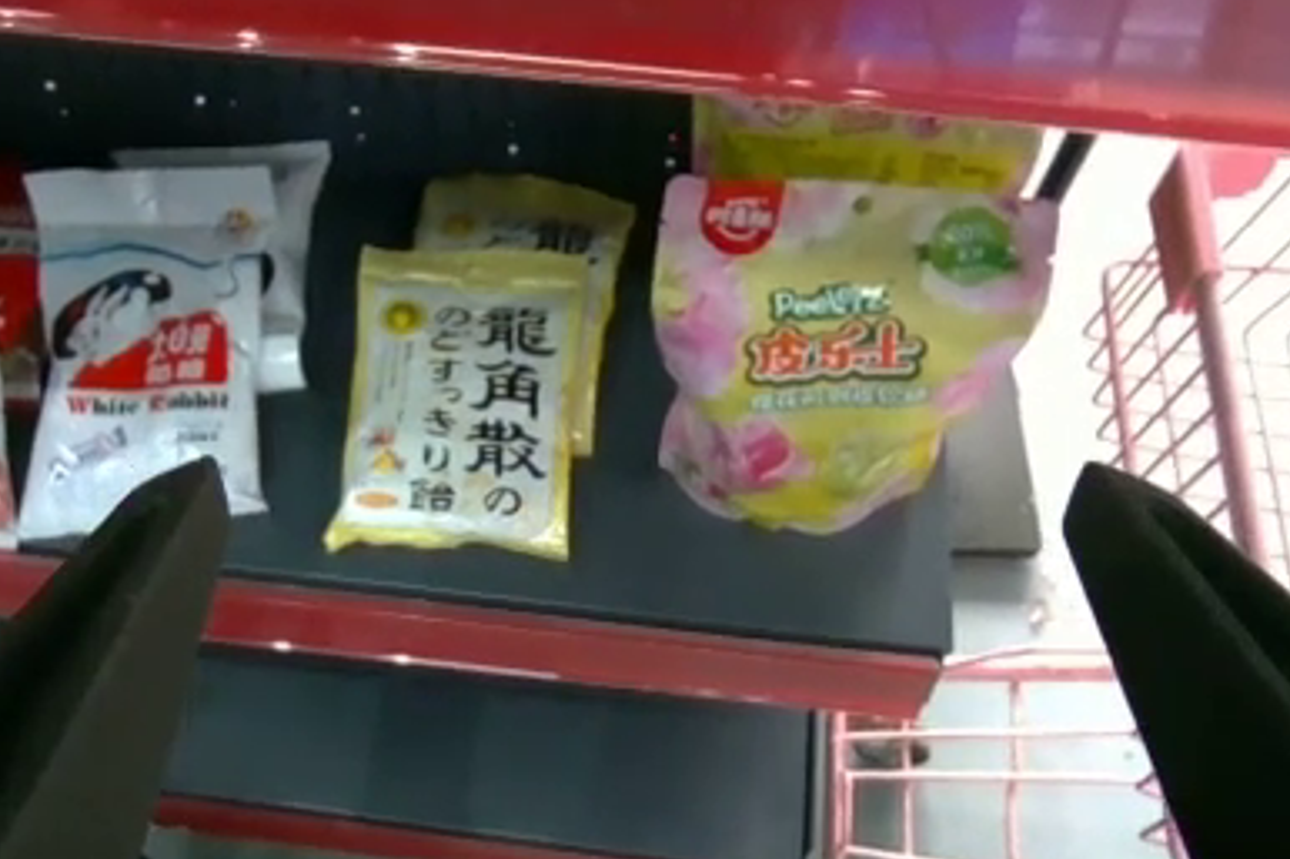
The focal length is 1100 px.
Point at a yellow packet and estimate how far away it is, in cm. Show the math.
Location: (452, 469)
Endpoints: (353, 394), (566, 410)
Apparent span = √((566 - 353)² + (410 - 394)²) = 214 px
True span ≈ 11.9 cm
Depth = focal length · true span / apparent span = 1100 · 11.9 / 214 = 61.2 cm
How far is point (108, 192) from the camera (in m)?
0.627
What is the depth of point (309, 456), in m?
0.618
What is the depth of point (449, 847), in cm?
95.6
